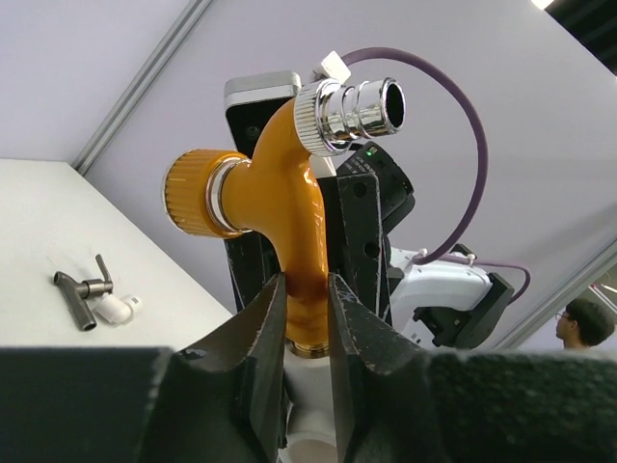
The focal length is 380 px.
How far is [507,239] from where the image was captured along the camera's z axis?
818mm

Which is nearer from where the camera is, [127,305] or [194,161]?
[194,161]

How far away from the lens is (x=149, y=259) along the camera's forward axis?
31.58 inches

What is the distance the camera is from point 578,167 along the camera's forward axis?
2.559 ft

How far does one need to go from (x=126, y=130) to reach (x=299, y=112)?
0.90m

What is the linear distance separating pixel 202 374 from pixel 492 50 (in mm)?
911

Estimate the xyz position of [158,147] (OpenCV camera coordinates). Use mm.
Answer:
(-358, -213, 886)

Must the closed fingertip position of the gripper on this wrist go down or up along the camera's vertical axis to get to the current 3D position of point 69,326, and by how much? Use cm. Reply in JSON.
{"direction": "down", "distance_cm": 10.8}

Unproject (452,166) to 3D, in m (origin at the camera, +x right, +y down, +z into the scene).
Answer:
(0.304, -0.152, 0.807)

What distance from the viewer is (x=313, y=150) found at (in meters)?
0.14

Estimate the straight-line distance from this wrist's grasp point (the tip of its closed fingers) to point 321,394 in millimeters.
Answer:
49

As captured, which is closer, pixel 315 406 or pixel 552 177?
pixel 315 406

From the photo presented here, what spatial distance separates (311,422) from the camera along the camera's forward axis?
0.521ft

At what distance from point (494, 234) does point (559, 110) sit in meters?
0.28

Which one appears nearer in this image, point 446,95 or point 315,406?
point 315,406

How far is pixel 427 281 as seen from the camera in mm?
408

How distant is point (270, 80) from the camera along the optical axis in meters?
0.20

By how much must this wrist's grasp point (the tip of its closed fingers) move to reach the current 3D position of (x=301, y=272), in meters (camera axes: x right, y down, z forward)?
(-0.002, -0.003, 0.001)

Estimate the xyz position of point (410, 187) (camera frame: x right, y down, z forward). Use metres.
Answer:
(0.075, -0.038, 0.285)

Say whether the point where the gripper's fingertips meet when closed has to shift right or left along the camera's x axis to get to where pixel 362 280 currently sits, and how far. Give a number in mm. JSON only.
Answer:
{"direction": "right", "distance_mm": 28}

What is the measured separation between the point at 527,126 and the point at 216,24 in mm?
707

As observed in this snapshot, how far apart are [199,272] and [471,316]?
25.11 inches

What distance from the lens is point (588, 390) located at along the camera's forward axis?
0.03 meters

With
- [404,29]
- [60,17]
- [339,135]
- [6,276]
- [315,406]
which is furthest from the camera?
[404,29]

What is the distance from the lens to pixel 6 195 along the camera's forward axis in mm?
634

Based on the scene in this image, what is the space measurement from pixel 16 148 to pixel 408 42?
0.81 metres

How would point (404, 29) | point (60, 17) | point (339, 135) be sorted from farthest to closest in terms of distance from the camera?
point (404, 29)
point (60, 17)
point (339, 135)
